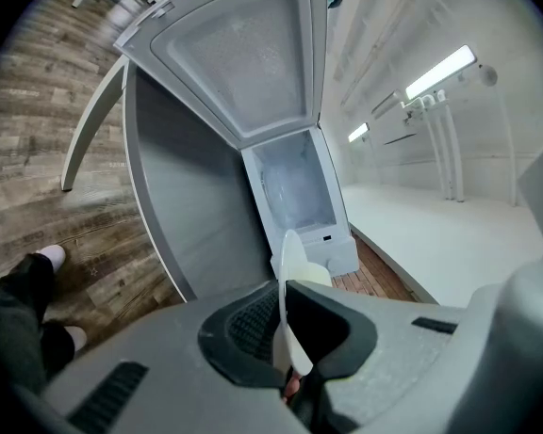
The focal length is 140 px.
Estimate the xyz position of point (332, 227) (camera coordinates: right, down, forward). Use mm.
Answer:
(172, 30, 383)

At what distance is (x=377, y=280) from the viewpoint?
833 mm

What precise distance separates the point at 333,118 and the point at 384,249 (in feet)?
15.77

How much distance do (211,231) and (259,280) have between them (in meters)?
0.19

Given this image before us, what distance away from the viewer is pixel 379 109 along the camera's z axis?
72.10 inches

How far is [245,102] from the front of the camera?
0.23 m

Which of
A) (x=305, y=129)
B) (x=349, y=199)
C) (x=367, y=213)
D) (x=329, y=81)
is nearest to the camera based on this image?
(x=305, y=129)

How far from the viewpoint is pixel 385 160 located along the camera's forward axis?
261.7 cm

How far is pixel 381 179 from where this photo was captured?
2.98m

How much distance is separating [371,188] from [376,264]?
2.68 m

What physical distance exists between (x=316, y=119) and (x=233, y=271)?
1.316ft

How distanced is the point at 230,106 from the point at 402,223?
5.562 feet

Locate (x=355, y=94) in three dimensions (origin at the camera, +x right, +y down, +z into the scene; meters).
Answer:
(2.348, -3.471, 2.843)

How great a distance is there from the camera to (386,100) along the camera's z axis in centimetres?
154.1

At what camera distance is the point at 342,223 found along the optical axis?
1.227ft

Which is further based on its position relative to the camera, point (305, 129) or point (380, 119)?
point (380, 119)

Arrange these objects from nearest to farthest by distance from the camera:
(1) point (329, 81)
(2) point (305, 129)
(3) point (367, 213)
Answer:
1. (2) point (305, 129)
2. (3) point (367, 213)
3. (1) point (329, 81)

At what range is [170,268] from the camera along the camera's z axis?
0.14m

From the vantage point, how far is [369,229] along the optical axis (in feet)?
4.35

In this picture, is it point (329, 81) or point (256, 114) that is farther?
point (329, 81)

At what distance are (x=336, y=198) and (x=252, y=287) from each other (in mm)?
349

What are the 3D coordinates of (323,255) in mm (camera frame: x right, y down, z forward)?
(141, 106, 367)

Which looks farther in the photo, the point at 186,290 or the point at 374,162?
the point at 374,162
